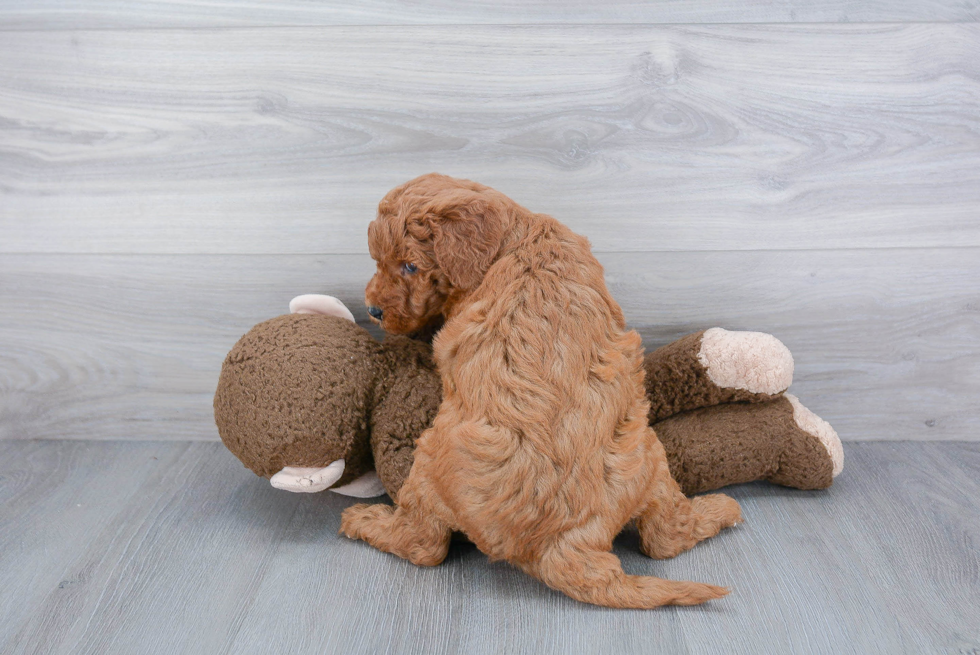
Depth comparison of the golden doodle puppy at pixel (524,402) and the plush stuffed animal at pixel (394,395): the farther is the plush stuffed animal.
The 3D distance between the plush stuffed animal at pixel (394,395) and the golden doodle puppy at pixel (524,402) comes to 13 cm.
